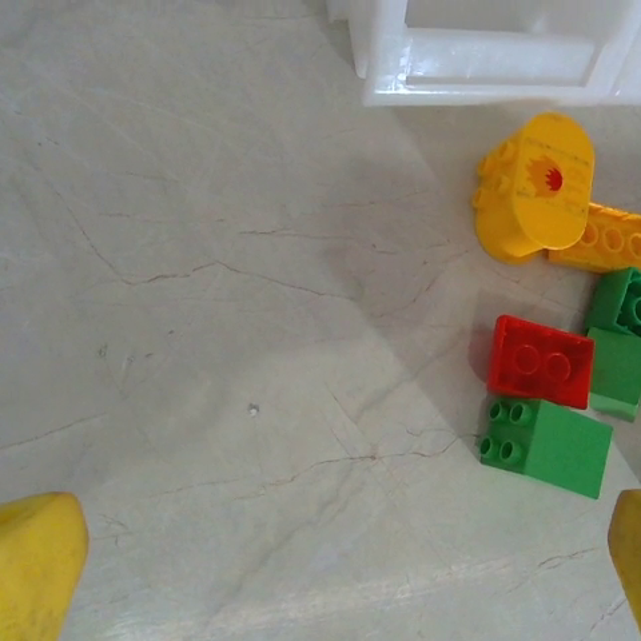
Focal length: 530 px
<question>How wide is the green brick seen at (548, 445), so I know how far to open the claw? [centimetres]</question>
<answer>My estimate is 3.1 cm.</answer>
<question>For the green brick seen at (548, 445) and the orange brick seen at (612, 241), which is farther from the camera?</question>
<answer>I think the orange brick.</answer>
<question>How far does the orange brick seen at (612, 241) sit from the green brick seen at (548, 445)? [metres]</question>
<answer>Just about 0.117 m.</answer>
